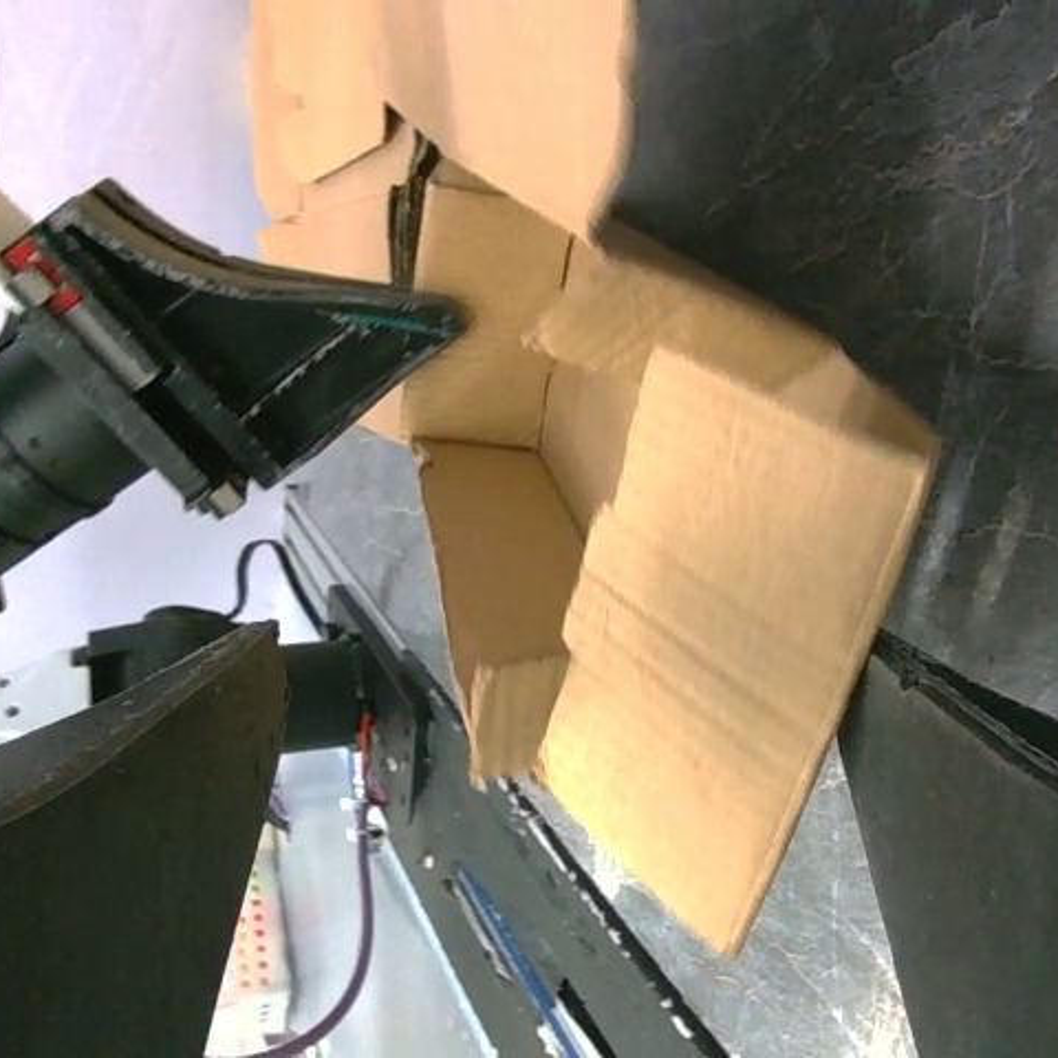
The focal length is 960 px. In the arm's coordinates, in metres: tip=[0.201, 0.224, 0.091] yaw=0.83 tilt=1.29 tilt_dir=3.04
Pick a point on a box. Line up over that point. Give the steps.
Box: at (677, 472)
Where the gripper would land: (627, 635)
Error right in the image ~ 0.012 m
Error up in the image ~ 0.026 m
Image right, in the arm's axes = (cos(yaw), sin(yaw)) = (cos(0.83), sin(0.83)) = (0.675, 0.738)
Image up, in the arm's axes = (-sin(yaw), cos(yaw)) = (-0.738, 0.675)
Move = error right * image right + error up * image up = 0.012 * (0.675, 0.738) + 0.026 * (-0.738, 0.675) = (-0.011, 0.026) m
Target = tip + move = (0.201, 0.224) + (-0.011, 0.026) = (0.190, 0.250) m
Distance to move = sqrt((-0.011)**2 + 0.026**2) = 0.028 m
Lined up to begin with (within 0.02 m)? 0.028 >= 0.02, so no
